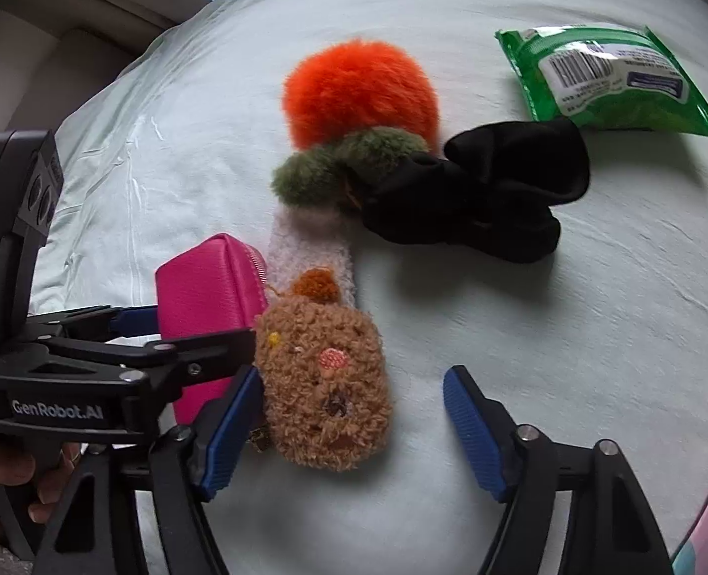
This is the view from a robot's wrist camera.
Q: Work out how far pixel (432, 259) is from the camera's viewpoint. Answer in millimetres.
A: Estimated at 117 millimetres.
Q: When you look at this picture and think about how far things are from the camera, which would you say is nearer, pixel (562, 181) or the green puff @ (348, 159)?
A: Pixel (562, 181) is in front.
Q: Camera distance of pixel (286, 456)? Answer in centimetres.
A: That's 9.8 centimetres.
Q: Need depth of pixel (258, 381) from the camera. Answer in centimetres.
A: 10.3 centimetres from the camera.
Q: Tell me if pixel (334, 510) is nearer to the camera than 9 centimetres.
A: nope
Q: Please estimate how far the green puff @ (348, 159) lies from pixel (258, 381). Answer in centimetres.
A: Around 8.4 centimetres.
